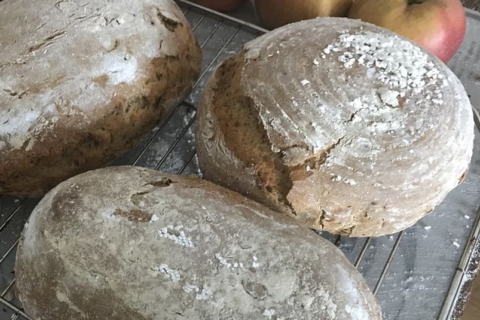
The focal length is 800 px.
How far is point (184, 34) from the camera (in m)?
0.653
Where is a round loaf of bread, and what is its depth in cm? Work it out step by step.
Location: (338, 125)
Edge pixels: (201, 109), (471, 145)
Span in pixels = sqrt((471 - 201)^2 + (145 - 109)^2) = 272 px
Physical span ≈ 19.0 cm
Distance = focal length * physical span / span in pixels = 800 * 19.0 / 272 = 55.9 cm
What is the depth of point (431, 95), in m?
0.559
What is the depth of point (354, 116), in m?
0.546
